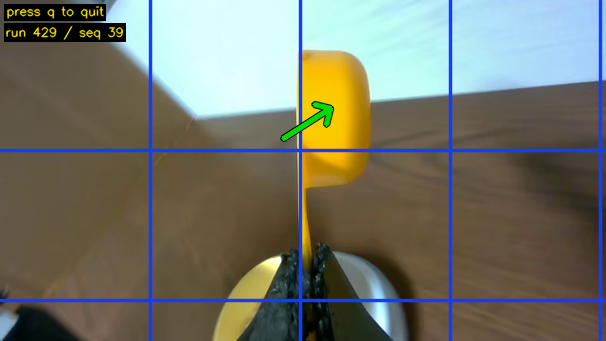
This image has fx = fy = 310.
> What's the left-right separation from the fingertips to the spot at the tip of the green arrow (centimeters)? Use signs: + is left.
-1.1
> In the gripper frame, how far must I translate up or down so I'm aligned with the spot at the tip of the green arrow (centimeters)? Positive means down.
-4.4
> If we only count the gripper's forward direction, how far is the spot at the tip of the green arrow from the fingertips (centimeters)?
4.1
